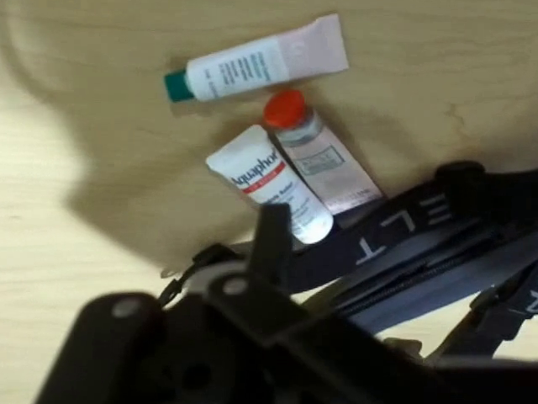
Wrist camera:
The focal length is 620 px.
the white label at (244, 68) grasp width: 1.6 cm
max dimension of the white label at (244, 68): 3.7 cm
depth reading for the white label at (244, 68): 22.9 cm
